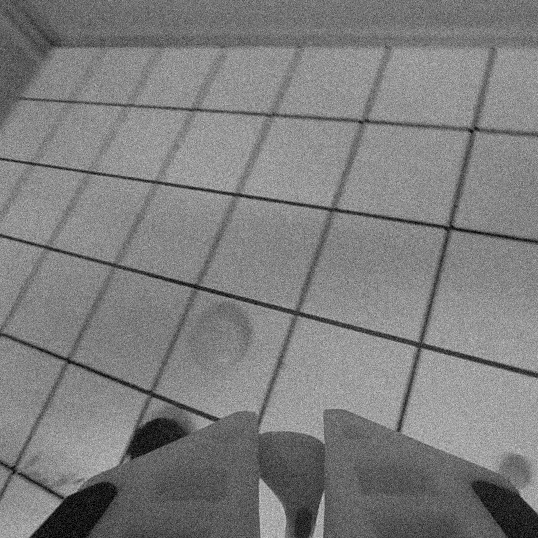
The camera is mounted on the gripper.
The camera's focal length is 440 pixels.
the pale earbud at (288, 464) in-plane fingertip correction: left: 0.1 cm / down: 0.5 cm
